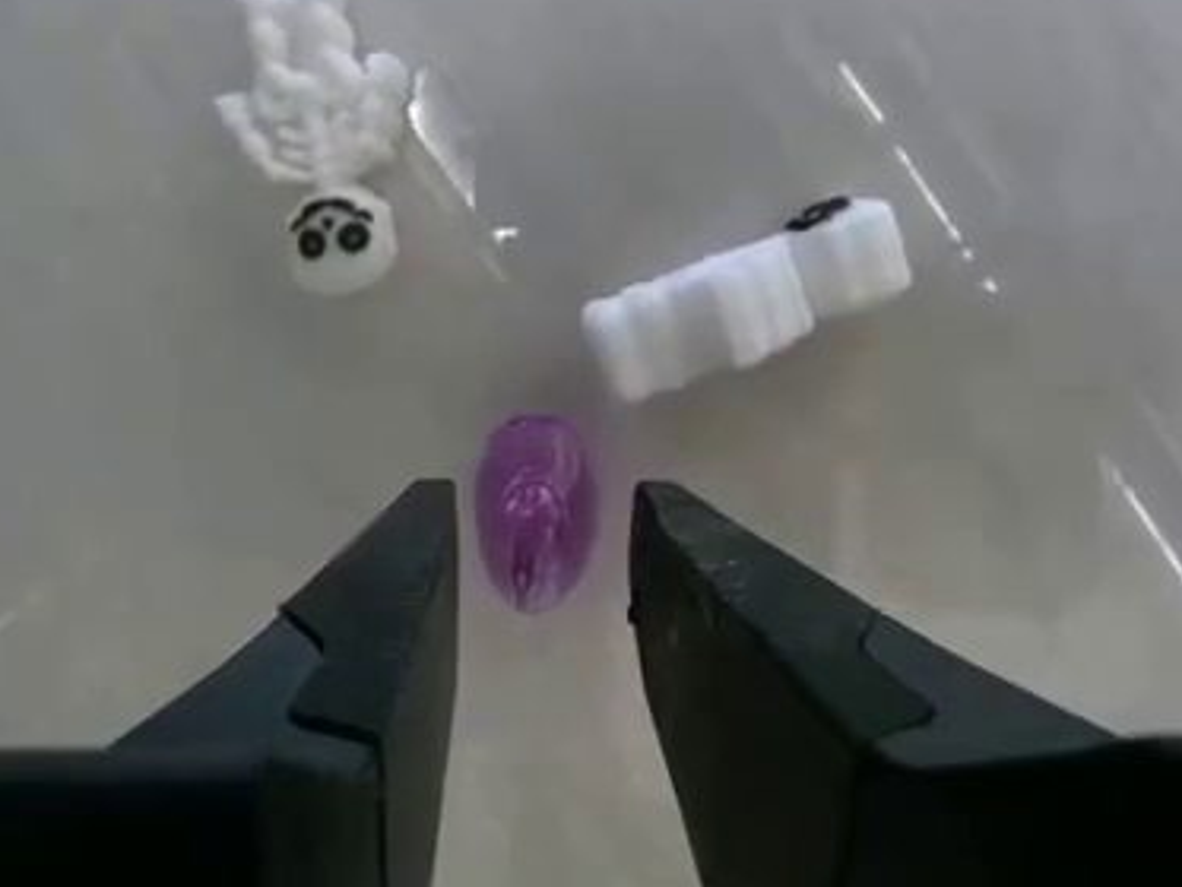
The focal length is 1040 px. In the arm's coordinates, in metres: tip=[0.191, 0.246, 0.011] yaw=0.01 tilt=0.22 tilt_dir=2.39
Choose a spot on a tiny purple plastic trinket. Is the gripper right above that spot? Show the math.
Tiny purple plastic trinket: at (533, 479)
Going straight down, the gripper lands at: (574, 526)
Error right in the picture ~ -0.004 m
Error up in the picture ~ 0.005 m
Picture right, in the arm's axes = (cos(yaw), sin(yaw)) = (cos(0.01), sin(0.01)) = (1.000, 0.010)
Picture up, in the arm's axes = (-sin(yaw), cos(yaw)) = (-0.010, 1.000)
Move = error right * picture right + error up * picture up = -0.004 * (1.000, 0.010) + 0.005 * (-0.010, 1.000) = (-0.004, 0.005) m
Target = tip + move = (0.191, 0.246) + (-0.004, 0.005) = (0.187, 0.251) m
Distance to move = sqrt((-0.004)**2 + 0.005**2) = 0.006 m
Lined up (within 0.02 m)? 0.006 < 0.02, so yes
